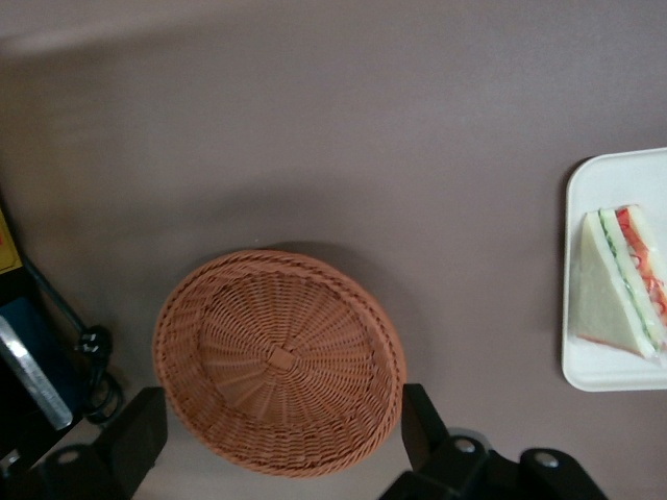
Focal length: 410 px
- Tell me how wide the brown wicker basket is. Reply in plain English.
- Probably around 11.3 inches.
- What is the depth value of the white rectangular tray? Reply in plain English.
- Roughly 15.5 inches.
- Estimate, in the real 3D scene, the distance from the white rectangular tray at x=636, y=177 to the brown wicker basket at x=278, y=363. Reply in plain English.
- Approximately 17.0 inches.
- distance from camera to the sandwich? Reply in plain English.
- Looks like 14.3 inches.
